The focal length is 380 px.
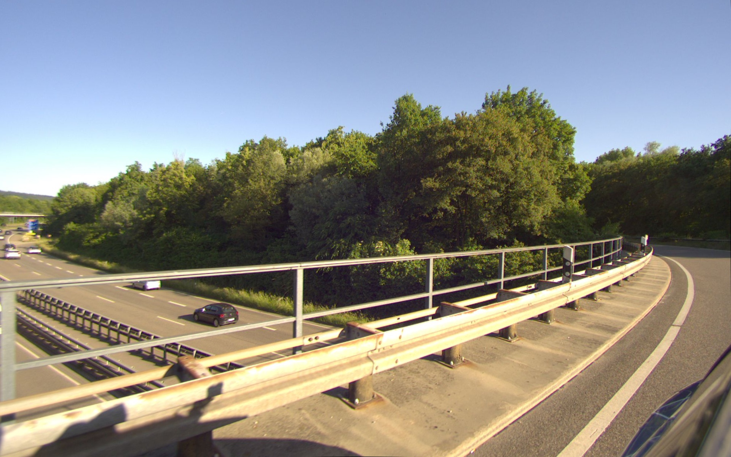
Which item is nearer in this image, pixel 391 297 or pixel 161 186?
pixel 391 297

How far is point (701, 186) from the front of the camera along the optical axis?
53.7 meters

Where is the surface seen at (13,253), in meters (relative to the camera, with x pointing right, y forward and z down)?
(-59.40, 64.63, 4.83)

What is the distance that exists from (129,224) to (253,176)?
31.7m

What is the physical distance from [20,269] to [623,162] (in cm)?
10450

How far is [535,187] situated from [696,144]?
167 ft

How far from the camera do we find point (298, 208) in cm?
3937

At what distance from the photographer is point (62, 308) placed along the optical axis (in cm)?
2869

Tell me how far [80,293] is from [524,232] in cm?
4376

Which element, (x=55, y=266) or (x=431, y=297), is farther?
(x=55, y=266)

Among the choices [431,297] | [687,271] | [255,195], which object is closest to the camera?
[687,271]

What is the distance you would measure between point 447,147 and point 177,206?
161ft

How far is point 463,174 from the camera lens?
2819 centimetres

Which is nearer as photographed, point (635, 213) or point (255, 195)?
point (255, 195)

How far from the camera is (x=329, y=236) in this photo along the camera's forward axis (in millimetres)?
33142

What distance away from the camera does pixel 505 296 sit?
25848 mm

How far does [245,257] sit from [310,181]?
1229 centimetres

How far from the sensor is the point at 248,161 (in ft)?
156

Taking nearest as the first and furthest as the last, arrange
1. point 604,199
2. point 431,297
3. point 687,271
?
point 687,271, point 431,297, point 604,199

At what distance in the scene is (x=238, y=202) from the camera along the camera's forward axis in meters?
42.2

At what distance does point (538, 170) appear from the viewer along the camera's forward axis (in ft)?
94.7

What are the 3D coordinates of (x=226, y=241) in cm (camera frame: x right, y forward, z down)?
(-1813, 5096, 227)

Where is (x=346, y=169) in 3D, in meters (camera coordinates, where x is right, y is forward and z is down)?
(-1.59, 42.83, -5.99)
